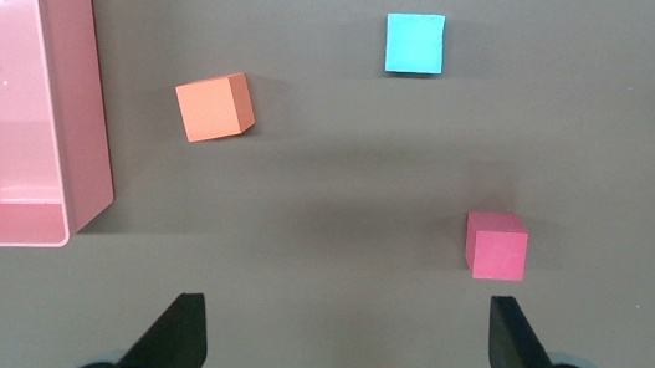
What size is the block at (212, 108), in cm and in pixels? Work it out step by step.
Actual span ~ 7.6 cm
Edges: (182, 115), (250, 100)
Apparent span = sqrt((250 - 182)**2 + (115 - 100)**2) = 70 px
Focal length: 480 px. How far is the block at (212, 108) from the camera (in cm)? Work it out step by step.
Depth = focal length * actual span / apparent span = 480 * 7.6 / 70 = 52.1 cm
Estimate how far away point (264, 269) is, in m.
0.61
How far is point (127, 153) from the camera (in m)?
0.59
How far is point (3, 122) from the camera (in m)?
0.58
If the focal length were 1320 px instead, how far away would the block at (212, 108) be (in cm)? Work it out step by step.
Depth = focal length * actual span / apparent span = 1320 * 7.6 / 70 = 143.3 cm
